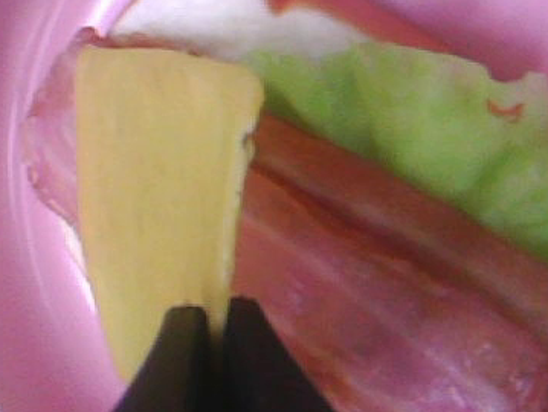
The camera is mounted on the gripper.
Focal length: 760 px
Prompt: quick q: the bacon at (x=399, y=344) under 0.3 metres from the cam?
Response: Yes

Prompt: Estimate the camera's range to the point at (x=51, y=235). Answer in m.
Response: Approximately 0.212 metres

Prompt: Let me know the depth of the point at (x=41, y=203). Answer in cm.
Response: Approximately 20.9 centimetres

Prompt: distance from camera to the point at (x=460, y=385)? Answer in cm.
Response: Approximately 15.6 centimetres

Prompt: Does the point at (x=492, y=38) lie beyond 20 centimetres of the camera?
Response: No

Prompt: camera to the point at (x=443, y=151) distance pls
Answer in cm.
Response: Approximately 14.4 centimetres

